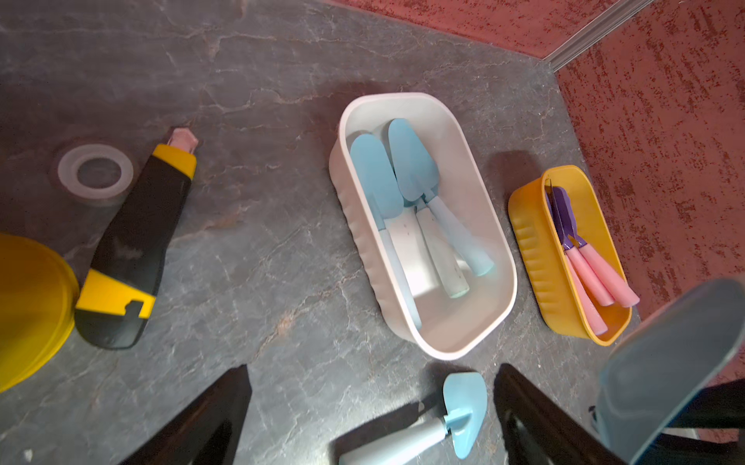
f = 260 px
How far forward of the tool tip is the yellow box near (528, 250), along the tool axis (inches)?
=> ~11.0 in.
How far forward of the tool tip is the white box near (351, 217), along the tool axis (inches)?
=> ~7.0 in.
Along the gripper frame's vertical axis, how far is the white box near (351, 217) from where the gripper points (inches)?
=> Down: 0.8 in.
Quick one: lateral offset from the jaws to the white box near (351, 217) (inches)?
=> Left: 0.7 in.
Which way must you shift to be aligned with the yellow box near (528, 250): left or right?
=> Right.
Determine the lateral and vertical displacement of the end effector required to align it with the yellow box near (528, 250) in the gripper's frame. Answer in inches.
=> Right: 9.5 in, then down: 4.6 in.
